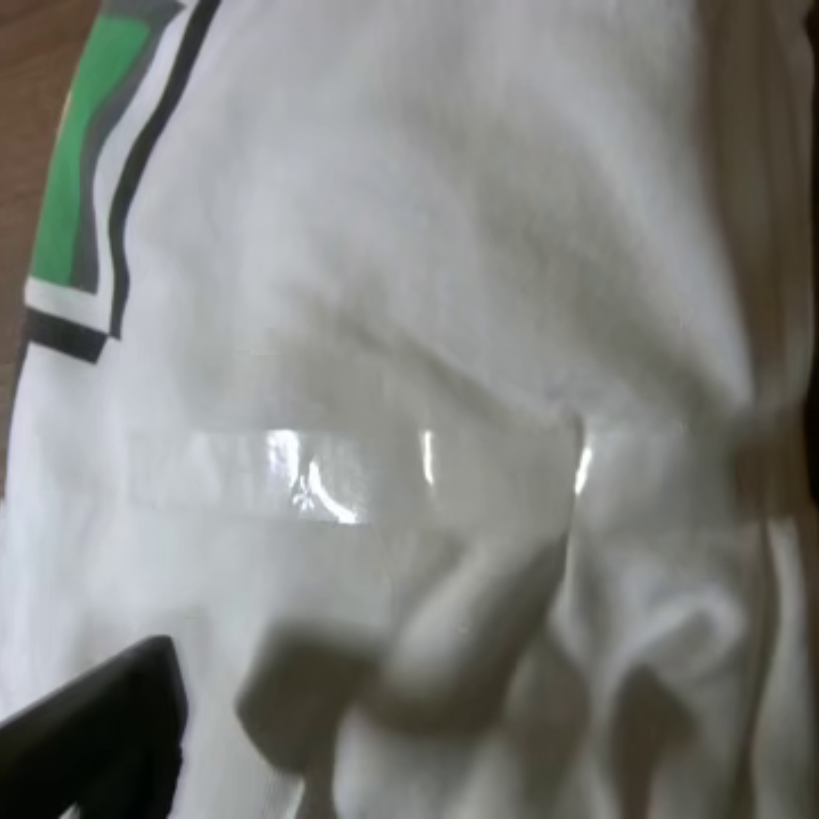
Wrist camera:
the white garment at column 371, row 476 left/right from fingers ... Left 1.7 centimetres
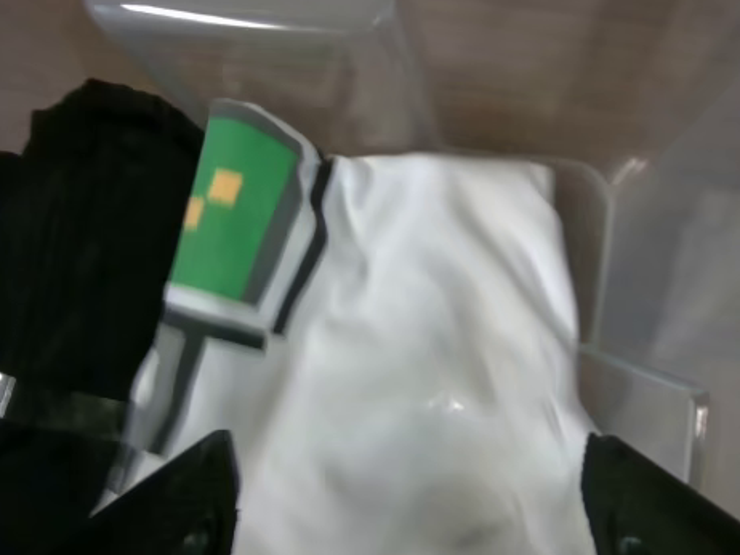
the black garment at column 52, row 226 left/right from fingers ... Left 12.2 centimetres
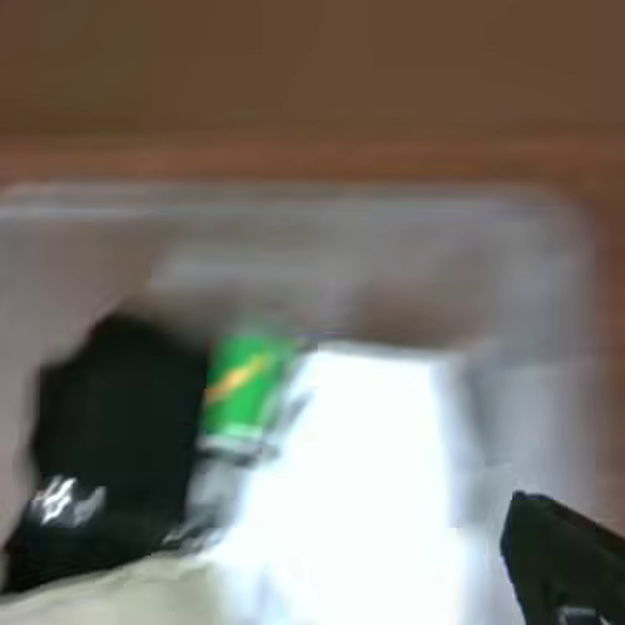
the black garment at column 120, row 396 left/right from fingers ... Left 7.3 centimetres
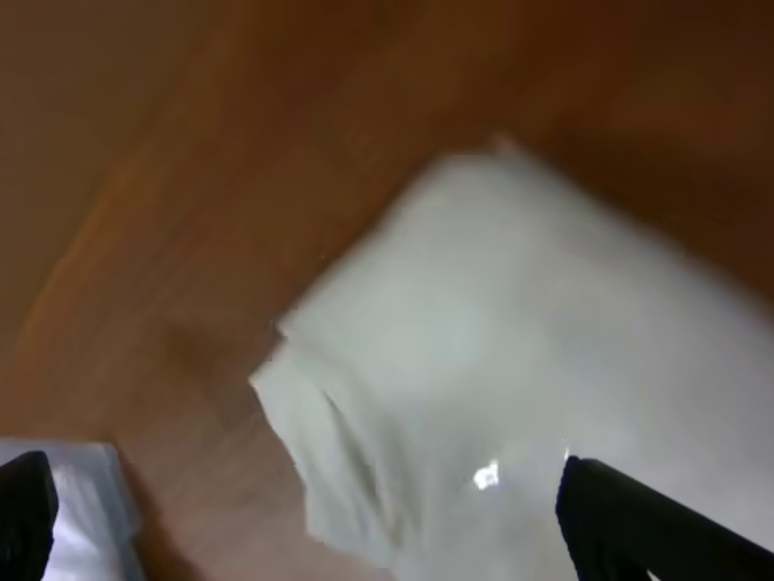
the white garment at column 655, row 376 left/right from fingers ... Right 11.7 centimetres
